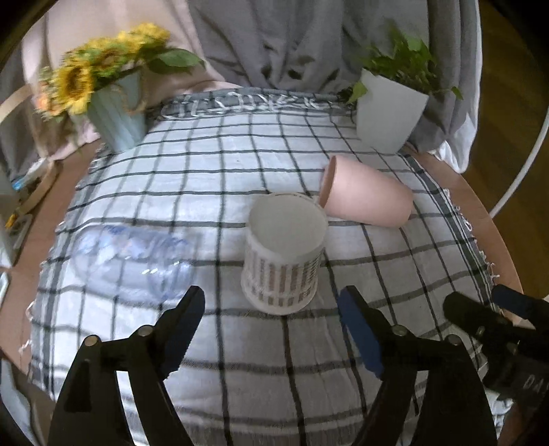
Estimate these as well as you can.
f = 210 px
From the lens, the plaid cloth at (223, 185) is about 28 centimeters away.
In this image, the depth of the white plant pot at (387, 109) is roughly 29 centimeters.
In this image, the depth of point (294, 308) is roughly 18 centimeters.
